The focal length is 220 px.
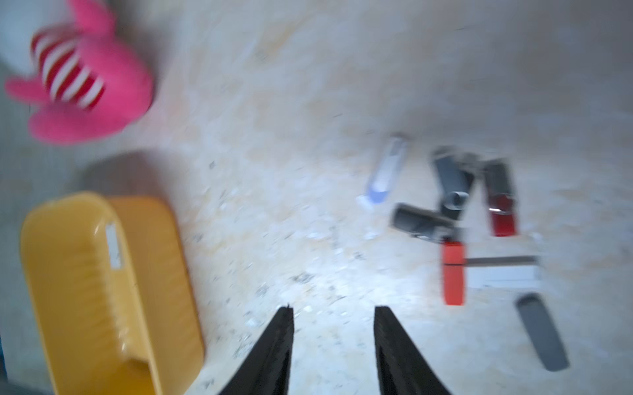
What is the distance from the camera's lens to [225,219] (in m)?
0.25

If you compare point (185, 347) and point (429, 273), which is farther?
point (185, 347)

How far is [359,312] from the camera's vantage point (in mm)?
223

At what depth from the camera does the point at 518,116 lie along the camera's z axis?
17.7 cm

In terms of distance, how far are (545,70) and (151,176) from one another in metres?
0.41

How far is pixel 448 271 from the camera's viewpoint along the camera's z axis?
0.19 metres

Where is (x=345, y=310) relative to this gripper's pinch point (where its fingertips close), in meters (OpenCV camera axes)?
(0.023, 0.060, 0.131)

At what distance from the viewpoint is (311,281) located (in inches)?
9.18

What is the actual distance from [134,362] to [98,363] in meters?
0.04

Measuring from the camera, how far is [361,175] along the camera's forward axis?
0.694ft

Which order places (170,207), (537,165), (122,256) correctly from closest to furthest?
1. (537,165)
2. (170,207)
3. (122,256)

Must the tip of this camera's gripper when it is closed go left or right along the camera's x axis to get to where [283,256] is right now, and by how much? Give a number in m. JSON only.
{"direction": "left", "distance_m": 0.043}

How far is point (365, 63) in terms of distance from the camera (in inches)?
7.99

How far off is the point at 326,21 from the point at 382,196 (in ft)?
0.53

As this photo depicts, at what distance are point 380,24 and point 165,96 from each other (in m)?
0.25

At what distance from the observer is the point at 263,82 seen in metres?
0.23

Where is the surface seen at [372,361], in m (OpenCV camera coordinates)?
(0.050, 0.157, 0.223)

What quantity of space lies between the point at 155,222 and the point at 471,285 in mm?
317

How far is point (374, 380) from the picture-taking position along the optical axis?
0.22 meters

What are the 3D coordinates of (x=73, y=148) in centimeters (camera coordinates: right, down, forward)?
(-34.8, -5.9, 30.9)

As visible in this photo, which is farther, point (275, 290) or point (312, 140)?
point (275, 290)

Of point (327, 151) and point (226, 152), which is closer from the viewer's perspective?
point (327, 151)

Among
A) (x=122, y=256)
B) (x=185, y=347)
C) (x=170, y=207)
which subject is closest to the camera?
(x=185, y=347)

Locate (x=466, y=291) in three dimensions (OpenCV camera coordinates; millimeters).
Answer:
(127, 80, 195)

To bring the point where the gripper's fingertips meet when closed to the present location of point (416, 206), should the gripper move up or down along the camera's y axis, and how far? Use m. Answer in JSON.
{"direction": "up", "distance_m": 0.040}

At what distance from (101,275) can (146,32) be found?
0.958ft

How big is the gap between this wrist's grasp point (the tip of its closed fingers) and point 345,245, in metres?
0.13
